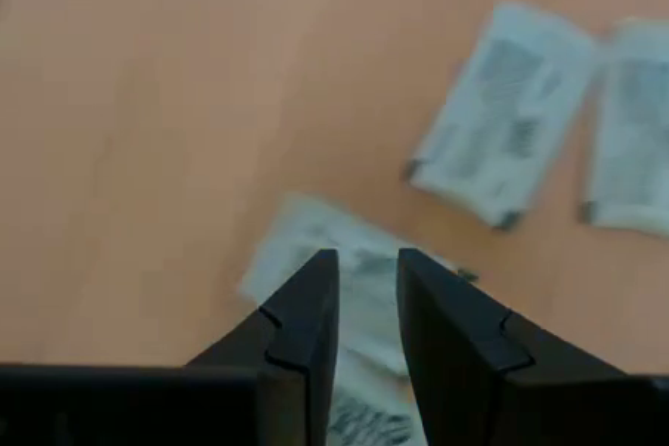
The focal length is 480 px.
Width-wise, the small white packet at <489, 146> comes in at 3.5 centimetres.
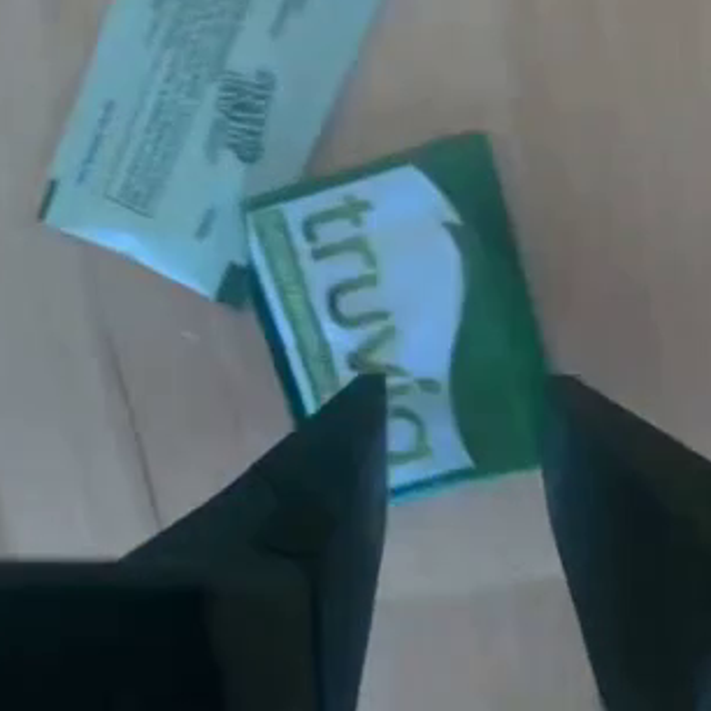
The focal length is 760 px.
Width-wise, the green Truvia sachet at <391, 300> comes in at 4.0 centimetres.
